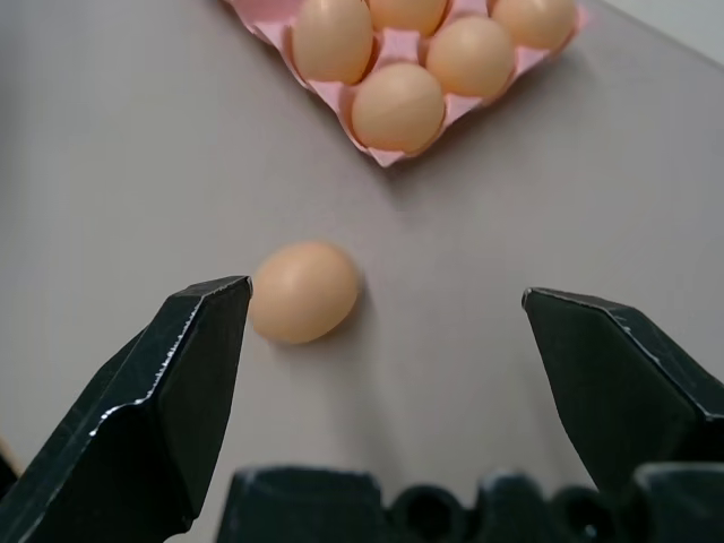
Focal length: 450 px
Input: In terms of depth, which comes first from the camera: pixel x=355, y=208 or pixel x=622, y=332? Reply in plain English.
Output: The nearer one is pixel x=622, y=332.
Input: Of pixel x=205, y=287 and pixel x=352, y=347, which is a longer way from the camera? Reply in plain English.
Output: Pixel x=352, y=347 lies farther out.
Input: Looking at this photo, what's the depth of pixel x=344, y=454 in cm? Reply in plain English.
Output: I'd estimate 16.5 cm.
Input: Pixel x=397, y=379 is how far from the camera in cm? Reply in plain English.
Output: Somewhere near 17.5 cm.
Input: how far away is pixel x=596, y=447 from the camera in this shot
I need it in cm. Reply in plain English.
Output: It's roughly 7.6 cm from the lens.
